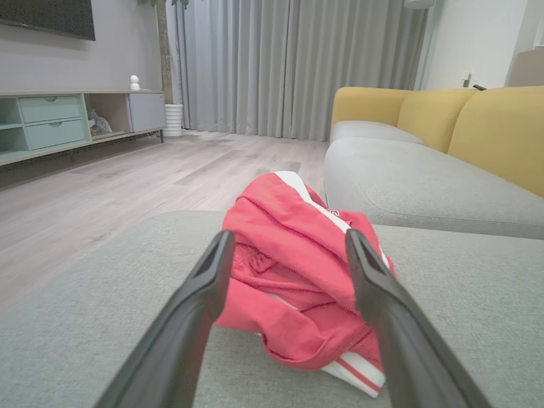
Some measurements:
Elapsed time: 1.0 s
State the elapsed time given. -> The elapsed time is 1.0 s.
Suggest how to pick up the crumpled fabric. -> Pinch a raised fold gently and lift slowly.
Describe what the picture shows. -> A gripper's two dark fingers reach toward a crumpled red and white garment on a grey cushioned surface in a living room.
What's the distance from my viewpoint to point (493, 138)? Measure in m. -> 1.10 metres
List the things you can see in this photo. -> In view are a crumpled red and white garment, a grey and yellow sofa, grey curtains, a low cabinet with green drawers, part of a dark screen, a potted plant and two gripper fingers.
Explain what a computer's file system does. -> A file system organises how data is stored, named and retrieved on a storage device.
